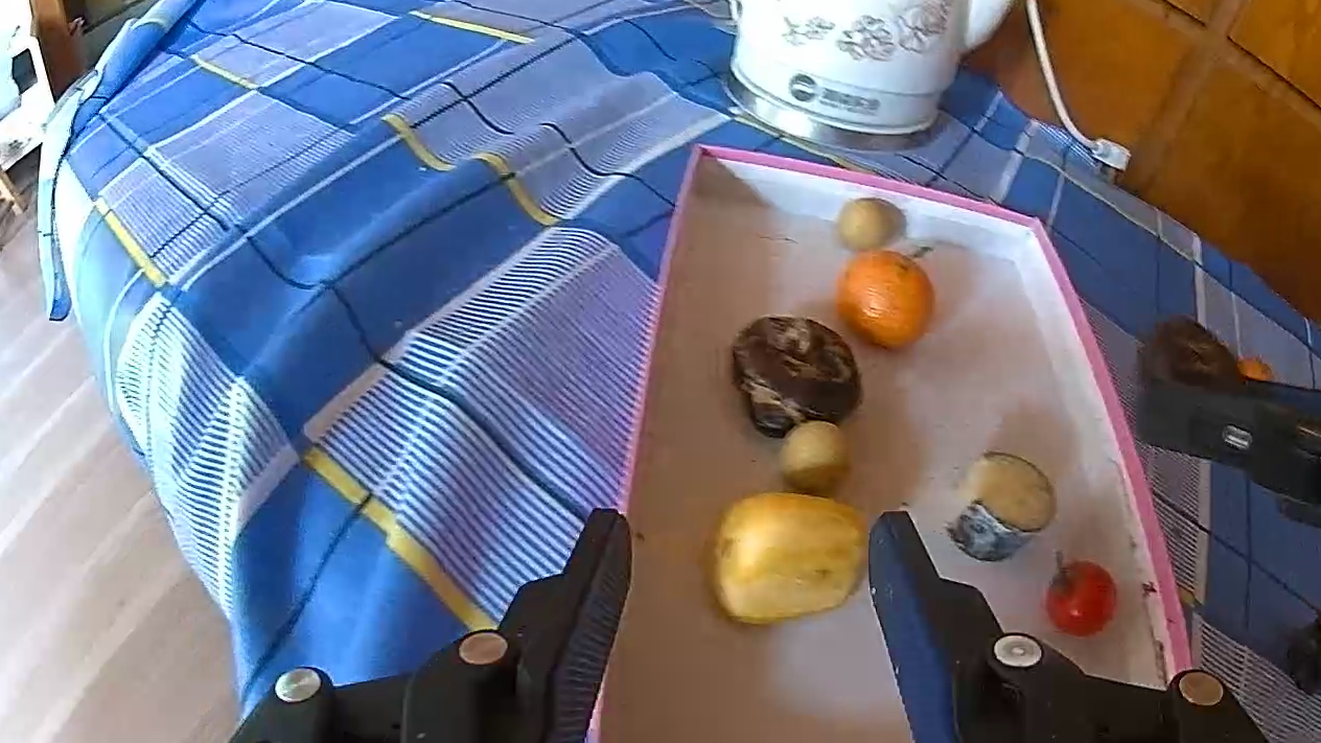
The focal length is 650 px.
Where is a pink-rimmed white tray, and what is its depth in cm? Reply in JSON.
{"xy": [999, 325], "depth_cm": 29.8}
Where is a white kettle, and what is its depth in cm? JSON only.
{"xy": [857, 5], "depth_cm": 32.7}
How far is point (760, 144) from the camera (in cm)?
37.3
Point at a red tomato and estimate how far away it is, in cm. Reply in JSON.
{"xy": [1082, 598], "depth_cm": 18.2}
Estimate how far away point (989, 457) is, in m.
0.212
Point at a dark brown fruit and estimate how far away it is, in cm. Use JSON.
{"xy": [794, 373], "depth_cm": 21.9}
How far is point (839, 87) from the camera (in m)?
0.364
